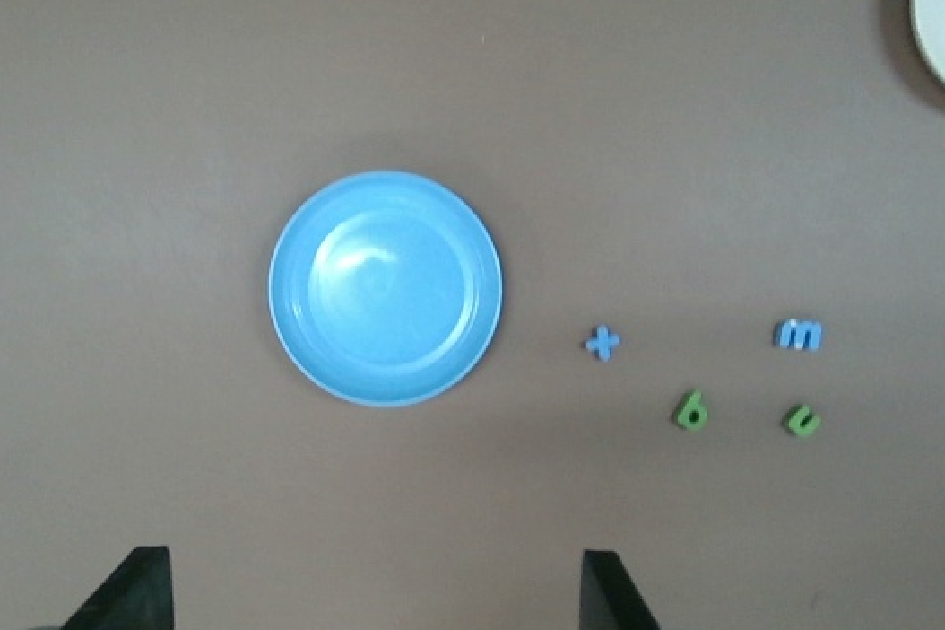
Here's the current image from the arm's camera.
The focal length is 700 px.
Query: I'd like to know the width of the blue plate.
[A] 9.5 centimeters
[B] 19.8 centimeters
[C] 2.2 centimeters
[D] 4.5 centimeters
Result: [B]
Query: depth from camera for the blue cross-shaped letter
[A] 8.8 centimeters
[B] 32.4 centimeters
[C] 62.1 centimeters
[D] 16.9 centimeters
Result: [C]
